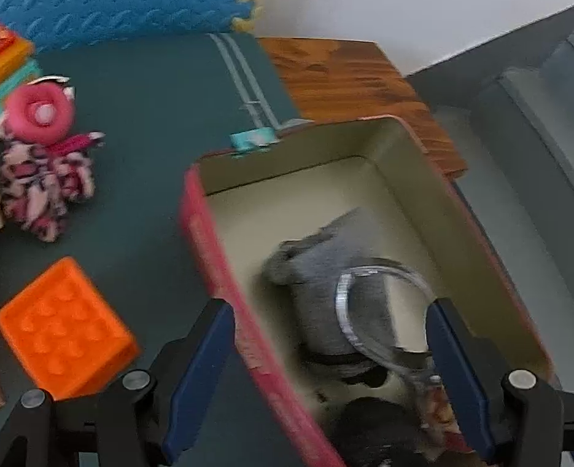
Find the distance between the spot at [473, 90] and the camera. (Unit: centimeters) From the lens, the spot at [473, 90] is about 83.1 centimeters away.
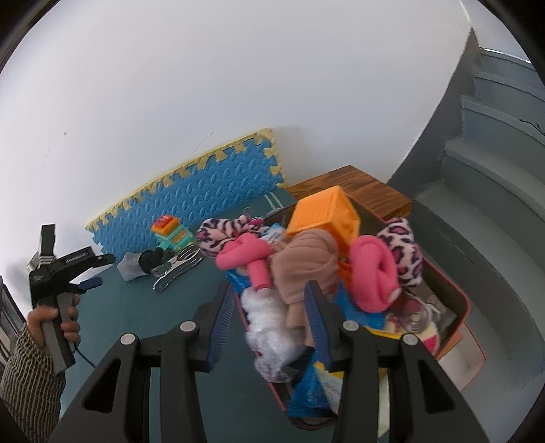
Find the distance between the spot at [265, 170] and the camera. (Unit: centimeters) From the lens, the spot at [265, 170] is about 48.0 centimeters away.
